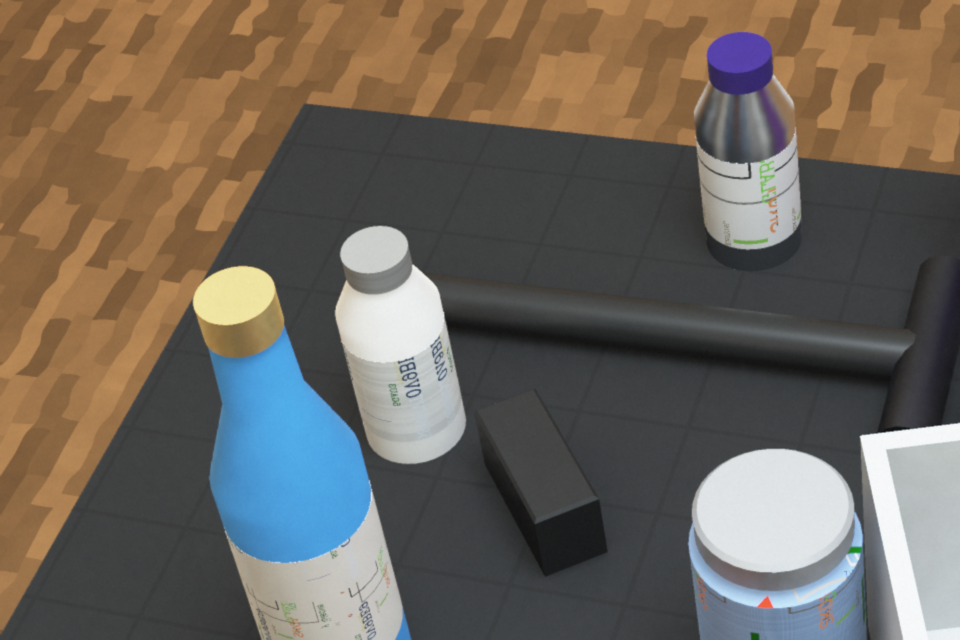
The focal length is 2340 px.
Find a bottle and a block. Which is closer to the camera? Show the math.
Bottle: at (291, 480), depth ≈ 88.0 cm
Block: at (541, 482), depth ≈ 101.5 cm
Compare the depths: 88.0 < 101.5
Answer: bottle
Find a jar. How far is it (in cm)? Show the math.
Pixel: (777, 551)
Edges: (689, 544), (862, 544)
Size in the image = 862 - 689 = 173 px
Physical size ≈ 6.5 cm
Depth = focal length · physical size / size in the image = 2340 · 6.5 / 173 = 87.9 cm
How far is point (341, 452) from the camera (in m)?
0.893
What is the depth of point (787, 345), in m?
1.078
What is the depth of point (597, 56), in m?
2.596
